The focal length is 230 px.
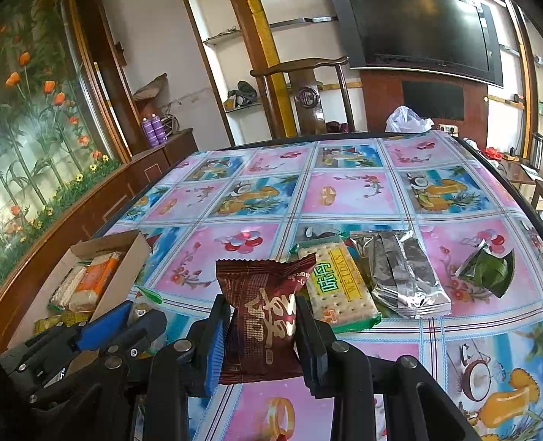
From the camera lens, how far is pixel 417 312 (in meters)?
0.148

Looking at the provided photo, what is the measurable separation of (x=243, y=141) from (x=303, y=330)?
1.619 metres

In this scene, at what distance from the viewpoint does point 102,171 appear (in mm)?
1076

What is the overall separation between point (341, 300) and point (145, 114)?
1.745 m

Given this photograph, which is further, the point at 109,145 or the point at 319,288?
the point at 109,145

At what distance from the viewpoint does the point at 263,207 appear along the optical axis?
0.339m

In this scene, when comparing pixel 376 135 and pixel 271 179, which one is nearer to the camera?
pixel 271 179

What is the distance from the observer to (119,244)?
309mm

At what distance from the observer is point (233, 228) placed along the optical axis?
31.3 centimetres

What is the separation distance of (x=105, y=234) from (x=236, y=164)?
1.112ft

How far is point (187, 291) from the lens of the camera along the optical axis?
0.233 metres

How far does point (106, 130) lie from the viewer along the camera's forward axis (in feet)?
3.580

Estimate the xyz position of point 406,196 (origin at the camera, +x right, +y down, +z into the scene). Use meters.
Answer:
(0.190, -0.036, 0.288)

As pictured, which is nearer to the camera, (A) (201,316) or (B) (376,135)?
(A) (201,316)

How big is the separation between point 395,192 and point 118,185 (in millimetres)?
1375

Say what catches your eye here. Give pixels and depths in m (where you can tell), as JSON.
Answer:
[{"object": "yellow-green cracker pack", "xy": [338, 282], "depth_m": 0.180}, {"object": "dark brown snack packet", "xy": [262, 316], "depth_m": 0.092}, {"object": "green leaf-wrapped parcel", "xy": [486, 272]}, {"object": "silver foil bag", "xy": [399, 274], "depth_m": 0.167}]

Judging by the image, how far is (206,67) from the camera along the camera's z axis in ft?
3.871

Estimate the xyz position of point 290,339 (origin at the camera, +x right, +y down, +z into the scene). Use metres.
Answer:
(0.009, 0.051, 0.092)
